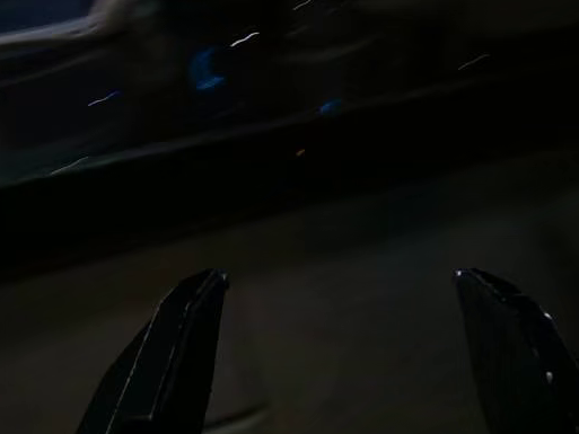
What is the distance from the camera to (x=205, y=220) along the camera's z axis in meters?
0.227

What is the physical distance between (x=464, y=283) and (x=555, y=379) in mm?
35

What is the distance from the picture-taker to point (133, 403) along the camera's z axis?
6.8 cm

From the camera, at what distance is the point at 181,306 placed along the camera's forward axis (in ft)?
0.283

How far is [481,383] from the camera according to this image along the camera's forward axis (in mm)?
93

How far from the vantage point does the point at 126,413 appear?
0.219 ft

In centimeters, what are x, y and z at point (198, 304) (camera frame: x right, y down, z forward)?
(-1.7, 1.7, 8.7)

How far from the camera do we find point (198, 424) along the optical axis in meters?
0.085

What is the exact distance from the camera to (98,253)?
219 millimetres

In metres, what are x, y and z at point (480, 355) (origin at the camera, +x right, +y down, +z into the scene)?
(0.040, 0.029, 0.094)

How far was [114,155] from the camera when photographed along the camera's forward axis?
202mm

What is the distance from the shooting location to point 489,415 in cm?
8.8

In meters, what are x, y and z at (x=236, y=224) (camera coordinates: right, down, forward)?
(-0.027, 0.004, 0.232)
